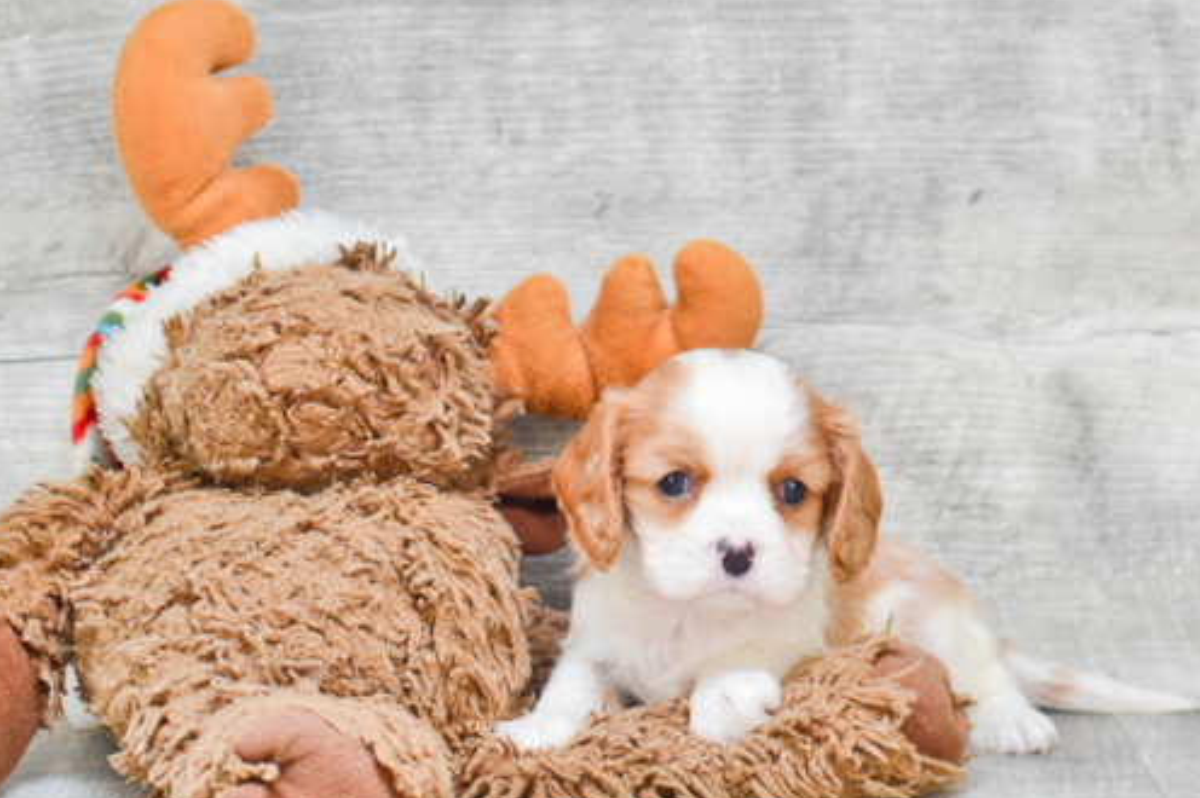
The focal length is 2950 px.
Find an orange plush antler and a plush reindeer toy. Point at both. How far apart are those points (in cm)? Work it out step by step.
Orange plush antler: pixel (620, 327), depth ≈ 112.3 cm
Plush reindeer toy: pixel (291, 513), depth ≈ 107.2 cm
Offset across the image ≈ 13.9 cm
Depth offset = 112.3 − 107.2 = 5.1 cm
Straight-line distance = √(offset across the image² + depth offset²) = √(13.9² + 5.1²) = 14.8 cm
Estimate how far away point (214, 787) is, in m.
0.952
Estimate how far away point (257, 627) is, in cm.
104.3
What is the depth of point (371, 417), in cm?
107.4
